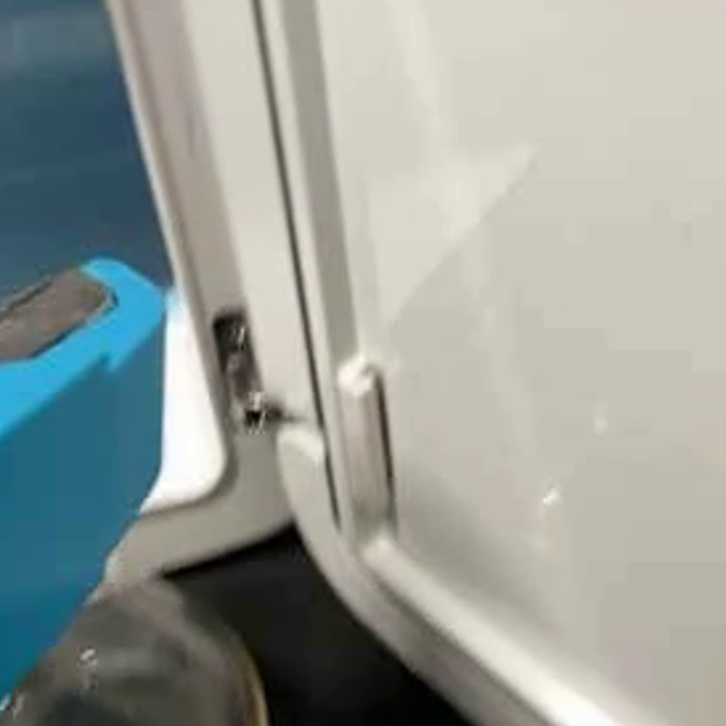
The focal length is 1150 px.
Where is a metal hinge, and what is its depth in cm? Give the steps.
Pixel: (255, 412)
Opposite edges: (217, 319), (264, 429)
Size in pixels = sqrt((264 - 217)^2 + (429 - 319)^2) = 120 px
Real size ≈ 2.8 cm
Depth = focal length * real size / size in pixels = 1150 * 2.8 / 120 = 26.8 cm
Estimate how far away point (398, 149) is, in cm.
19.6
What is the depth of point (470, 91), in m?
0.175
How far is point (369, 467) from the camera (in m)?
0.248
